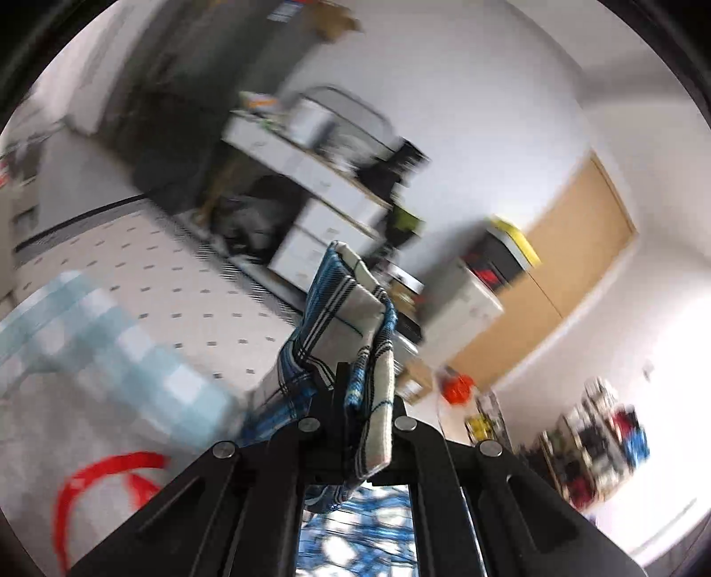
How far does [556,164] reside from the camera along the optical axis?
127.6cm

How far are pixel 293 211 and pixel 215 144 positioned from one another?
1.911ft

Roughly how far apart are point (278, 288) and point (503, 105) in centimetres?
178.3

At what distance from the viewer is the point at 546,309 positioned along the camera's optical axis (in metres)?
1.75

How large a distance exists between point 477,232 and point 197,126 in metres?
1.74

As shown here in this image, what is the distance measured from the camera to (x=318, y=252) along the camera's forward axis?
1.32 metres

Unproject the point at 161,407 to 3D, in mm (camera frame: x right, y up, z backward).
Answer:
(-320, -173, -348)

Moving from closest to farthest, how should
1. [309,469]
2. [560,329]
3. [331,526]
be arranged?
[309,469] < [331,526] < [560,329]

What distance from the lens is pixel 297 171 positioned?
111.4 cm

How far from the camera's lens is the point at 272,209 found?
1371mm

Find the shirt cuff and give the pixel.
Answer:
[355, 310]

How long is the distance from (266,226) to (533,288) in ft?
6.03

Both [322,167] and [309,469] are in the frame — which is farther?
[322,167]

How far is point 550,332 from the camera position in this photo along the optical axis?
1841mm

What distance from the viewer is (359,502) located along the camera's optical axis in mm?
376

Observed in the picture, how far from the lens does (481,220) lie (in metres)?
1.55

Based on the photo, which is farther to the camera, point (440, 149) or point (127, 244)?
point (440, 149)

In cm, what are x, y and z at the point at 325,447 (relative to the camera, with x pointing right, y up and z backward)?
(-0.9, -4.4, -7.5)
